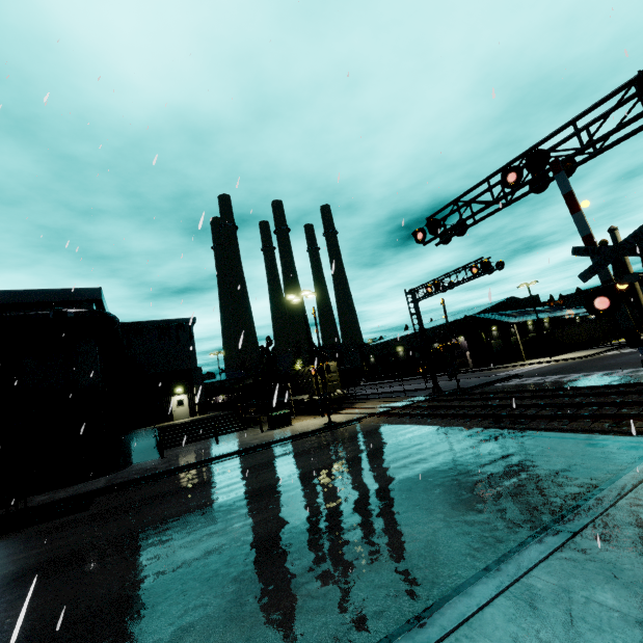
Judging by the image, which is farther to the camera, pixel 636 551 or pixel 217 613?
pixel 217 613

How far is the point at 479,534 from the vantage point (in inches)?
234

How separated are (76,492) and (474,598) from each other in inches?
677

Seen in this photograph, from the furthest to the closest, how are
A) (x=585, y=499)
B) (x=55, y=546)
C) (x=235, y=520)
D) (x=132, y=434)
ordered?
(x=132, y=434) > (x=55, y=546) > (x=235, y=520) > (x=585, y=499)

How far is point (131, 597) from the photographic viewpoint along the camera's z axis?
599cm

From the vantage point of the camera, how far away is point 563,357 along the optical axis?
129 feet

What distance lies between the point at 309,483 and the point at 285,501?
4.49ft

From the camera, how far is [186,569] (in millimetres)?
6628

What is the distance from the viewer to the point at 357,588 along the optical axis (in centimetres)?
509

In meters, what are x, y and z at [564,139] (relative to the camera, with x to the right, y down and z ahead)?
(7.55, -5.61, 10.37)

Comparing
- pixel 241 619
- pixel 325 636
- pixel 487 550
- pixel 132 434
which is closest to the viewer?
pixel 325 636

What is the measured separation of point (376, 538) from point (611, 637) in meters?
3.83

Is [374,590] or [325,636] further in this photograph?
[374,590]

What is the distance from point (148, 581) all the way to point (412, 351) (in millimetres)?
59236

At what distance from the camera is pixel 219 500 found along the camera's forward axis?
10.7 meters

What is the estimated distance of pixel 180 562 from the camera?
6981 millimetres

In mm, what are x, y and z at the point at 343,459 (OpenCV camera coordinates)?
(835, 5374, 12871)

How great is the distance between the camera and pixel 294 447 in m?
17.2

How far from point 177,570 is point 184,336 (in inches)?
1884

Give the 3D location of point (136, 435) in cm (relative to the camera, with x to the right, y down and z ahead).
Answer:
(-1407, 878, 2519)

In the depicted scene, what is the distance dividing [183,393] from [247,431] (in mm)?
11815

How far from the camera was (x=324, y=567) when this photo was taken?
5810mm

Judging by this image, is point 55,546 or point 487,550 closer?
point 487,550
